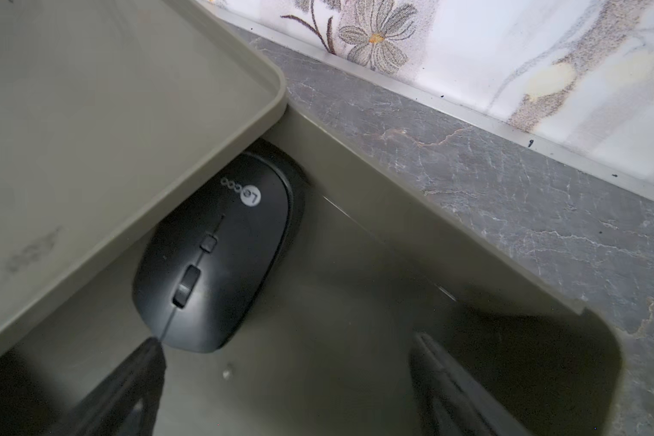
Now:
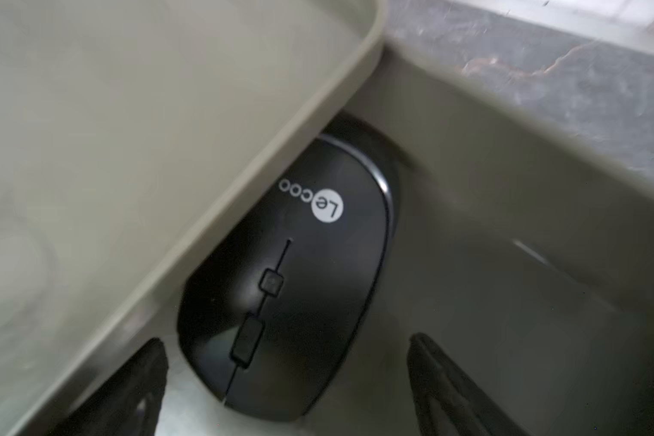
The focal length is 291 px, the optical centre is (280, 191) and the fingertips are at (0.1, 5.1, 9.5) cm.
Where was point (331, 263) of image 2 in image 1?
[250, 233]
